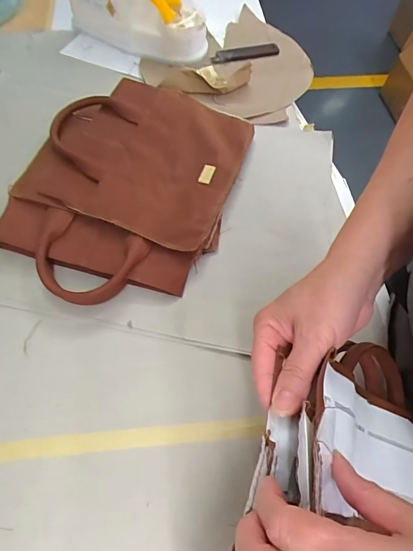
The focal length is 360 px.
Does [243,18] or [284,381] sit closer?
[284,381]

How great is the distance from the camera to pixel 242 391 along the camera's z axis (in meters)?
0.380

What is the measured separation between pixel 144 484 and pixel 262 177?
1.344 feet

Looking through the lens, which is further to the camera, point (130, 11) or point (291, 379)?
point (130, 11)

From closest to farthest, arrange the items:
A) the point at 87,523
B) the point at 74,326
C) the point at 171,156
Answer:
the point at 87,523, the point at 74,326, the point at 171,156

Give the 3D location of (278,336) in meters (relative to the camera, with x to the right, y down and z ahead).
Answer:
(0.053, 0.045, 0.267)

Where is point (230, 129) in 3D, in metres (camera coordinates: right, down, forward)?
(0.035, -0.214, 0.527)

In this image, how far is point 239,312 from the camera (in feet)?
1.377

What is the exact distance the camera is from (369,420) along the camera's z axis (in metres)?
0.314

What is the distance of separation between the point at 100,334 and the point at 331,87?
1.922 metres

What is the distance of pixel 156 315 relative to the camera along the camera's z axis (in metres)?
0.416

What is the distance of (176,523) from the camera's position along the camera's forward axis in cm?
33.0

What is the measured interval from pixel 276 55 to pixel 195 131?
27.6cm

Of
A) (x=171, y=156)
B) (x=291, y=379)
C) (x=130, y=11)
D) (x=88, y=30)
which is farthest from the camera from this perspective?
(x=88, y=30)

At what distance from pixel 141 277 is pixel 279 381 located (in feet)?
0.720

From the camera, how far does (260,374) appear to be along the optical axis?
0.845 ft

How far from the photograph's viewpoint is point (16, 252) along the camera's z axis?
43.5 cm

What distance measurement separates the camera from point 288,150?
0.542 m

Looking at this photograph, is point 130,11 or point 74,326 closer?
point 74,326

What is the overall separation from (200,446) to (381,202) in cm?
27.8

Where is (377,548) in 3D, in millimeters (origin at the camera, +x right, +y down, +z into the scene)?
(74, 117, 156)

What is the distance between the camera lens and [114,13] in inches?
23.72

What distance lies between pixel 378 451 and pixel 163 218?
0.325 m
